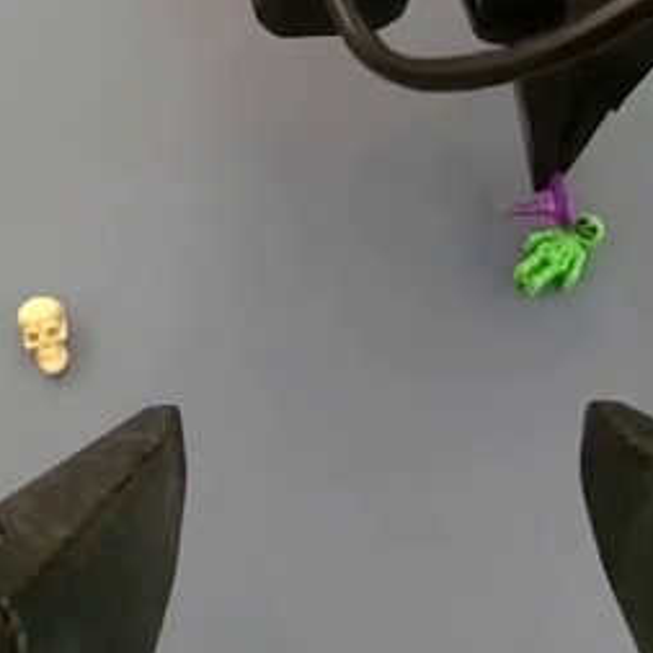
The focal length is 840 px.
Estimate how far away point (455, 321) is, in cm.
27.1
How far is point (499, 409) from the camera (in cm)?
25.7
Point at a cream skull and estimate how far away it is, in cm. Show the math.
Pixel: (40, 316)
Edges: (38, 297), (54, 375)
Span in pixels = √((54 - 38)² + (375 - 297)²) = 80 px
Physical span ≈ 2.5 cm
Distance = focal length · physical span / span in pixels = 840 · 2.5 / 80 = 26.2 cm
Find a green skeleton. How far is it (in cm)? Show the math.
Pixel: (551, 267)
Edges: (551, 228), (570, 287)
Span in pixels = √((570 - 551)² + (287 - 228)²) = 62 px
Physical span ≈ 2.0 cm
Distance = focal length · physical span / span in pixels = 840 · 2.0 / 62 = 27.1 cm
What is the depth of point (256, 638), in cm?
22.8
